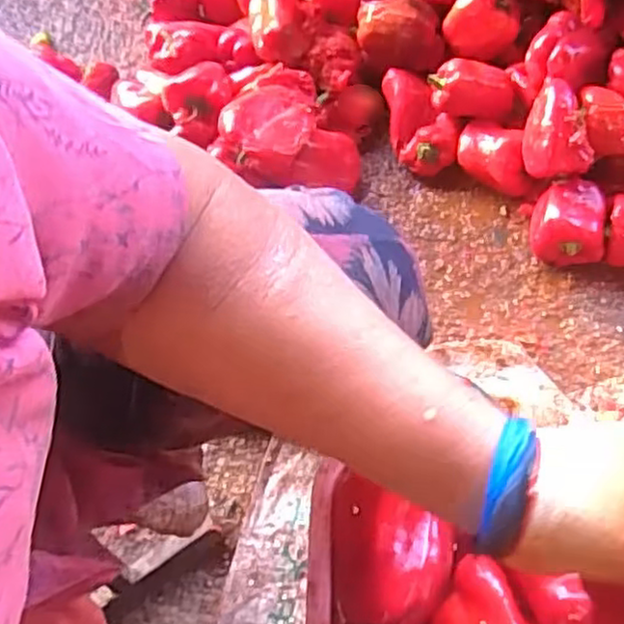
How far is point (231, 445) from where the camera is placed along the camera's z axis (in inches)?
32.94

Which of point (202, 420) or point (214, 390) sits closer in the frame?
point (214, 390)

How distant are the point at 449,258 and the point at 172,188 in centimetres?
63.3

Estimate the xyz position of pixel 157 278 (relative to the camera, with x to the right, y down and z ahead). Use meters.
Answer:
(-0.064, -0.015, 0.319)

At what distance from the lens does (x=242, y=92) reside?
0.89m

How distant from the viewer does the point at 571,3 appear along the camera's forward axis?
864 mm

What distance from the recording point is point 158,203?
0.986 feet

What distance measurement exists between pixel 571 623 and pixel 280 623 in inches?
15.35

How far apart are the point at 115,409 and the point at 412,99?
66.6 centimetres

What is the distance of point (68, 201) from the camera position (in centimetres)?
26.0

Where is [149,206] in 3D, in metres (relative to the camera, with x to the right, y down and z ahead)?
(-0.063, -0.043, 0.297)

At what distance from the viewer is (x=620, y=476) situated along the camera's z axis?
28.3 centimetres

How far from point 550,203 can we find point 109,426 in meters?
0.61

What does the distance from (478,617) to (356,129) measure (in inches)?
27.08

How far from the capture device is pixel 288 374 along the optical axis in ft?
1.02

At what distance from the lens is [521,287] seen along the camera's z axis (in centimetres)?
86.0

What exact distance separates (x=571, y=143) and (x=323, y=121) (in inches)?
12.61

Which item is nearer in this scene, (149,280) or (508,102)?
(149,280)

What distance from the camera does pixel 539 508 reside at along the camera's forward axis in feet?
0.92

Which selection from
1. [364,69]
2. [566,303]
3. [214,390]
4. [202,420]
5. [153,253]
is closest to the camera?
[153,253]

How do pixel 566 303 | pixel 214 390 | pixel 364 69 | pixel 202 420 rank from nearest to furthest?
pixel 214 390
pixel 202 420
pixel 566 303
pixel 364 69

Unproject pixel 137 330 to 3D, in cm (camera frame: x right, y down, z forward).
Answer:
(-7.6, 0.7, 33.7)

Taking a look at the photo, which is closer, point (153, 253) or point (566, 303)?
point (153, 253)
